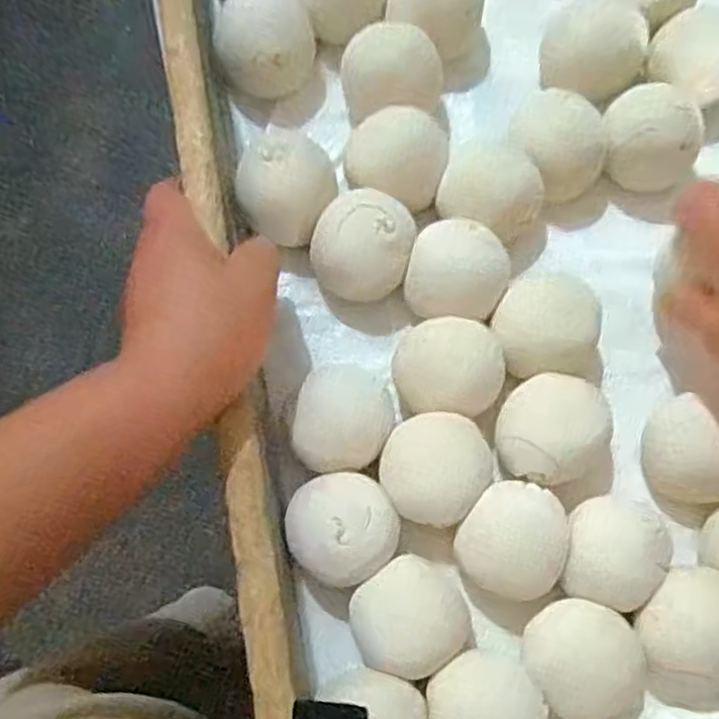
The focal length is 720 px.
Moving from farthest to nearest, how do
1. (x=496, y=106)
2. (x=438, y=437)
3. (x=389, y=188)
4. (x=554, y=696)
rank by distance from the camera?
(x=496, y=106), (x=389, y=188), (x=438, y=437), (x=554, y=696)

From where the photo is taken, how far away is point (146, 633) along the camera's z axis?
0.287 meters

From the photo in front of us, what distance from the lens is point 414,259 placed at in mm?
387

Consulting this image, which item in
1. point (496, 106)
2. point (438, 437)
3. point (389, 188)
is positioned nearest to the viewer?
point (438, 437)

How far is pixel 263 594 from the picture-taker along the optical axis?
303mm

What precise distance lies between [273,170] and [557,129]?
15.5cm

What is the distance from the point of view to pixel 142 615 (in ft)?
0.945

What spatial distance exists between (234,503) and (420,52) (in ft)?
0.878

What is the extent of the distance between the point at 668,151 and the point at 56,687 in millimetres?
393

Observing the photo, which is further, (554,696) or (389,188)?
(389,188)

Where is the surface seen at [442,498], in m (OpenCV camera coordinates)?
(0.042, 0.071, 0.355)

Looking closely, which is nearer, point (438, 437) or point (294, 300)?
point (438, 437)

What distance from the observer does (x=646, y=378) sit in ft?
1.296

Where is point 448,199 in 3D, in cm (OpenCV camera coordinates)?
(5.0, -8.5, 41.0)

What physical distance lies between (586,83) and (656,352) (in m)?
0.159

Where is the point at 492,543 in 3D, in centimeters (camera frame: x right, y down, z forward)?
(6.5, 9.1, 34.3)

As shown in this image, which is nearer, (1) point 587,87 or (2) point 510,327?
(2) point 510,327

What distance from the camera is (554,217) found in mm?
417

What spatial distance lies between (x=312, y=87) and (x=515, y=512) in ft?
0.885

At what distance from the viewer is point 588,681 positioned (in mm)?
315

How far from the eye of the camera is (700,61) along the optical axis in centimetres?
42.3

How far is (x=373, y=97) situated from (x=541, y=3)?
0.122m

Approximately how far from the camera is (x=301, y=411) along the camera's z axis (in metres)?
0.354
